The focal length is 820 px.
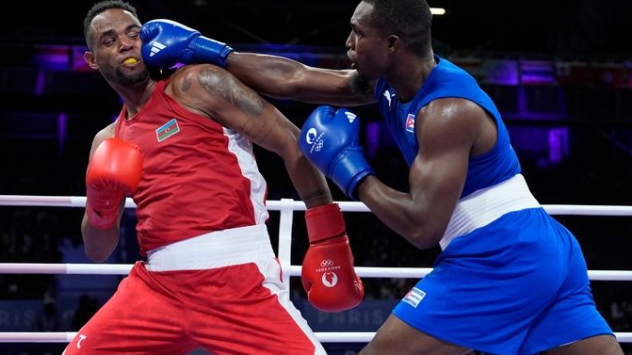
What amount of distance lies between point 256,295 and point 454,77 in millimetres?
899

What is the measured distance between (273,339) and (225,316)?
0.54 feet

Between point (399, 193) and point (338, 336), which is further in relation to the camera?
point (338, 336)

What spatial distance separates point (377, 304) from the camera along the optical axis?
350 inches

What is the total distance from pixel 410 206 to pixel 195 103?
33.4 inches

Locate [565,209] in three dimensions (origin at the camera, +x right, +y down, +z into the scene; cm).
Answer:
(106, 14, 350)

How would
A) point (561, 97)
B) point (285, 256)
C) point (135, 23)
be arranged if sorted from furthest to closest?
point (561, 97) > point (285, 256) > point (135, 23)

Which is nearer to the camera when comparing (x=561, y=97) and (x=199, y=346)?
(x=199, y=346)

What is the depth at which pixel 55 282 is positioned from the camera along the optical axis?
994 cm

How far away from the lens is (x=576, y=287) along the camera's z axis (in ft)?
8.10

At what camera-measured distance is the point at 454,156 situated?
2.30 m

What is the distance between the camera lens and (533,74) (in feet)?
44.3

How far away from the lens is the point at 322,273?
265cm

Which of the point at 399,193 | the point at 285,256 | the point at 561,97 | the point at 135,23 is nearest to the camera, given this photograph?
the point at 399,193

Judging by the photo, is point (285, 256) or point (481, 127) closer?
point (481, 127)

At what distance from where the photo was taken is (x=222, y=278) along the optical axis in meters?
2.58

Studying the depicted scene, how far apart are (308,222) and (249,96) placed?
17.9 inches

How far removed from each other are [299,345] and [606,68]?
1215cm

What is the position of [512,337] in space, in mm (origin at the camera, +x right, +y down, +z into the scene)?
(568, 462, 2380)

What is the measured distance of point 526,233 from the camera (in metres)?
2.42

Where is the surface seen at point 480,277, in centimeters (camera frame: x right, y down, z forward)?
(48, 29, 240)

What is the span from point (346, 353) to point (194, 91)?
6.33 metres

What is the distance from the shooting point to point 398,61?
250cm
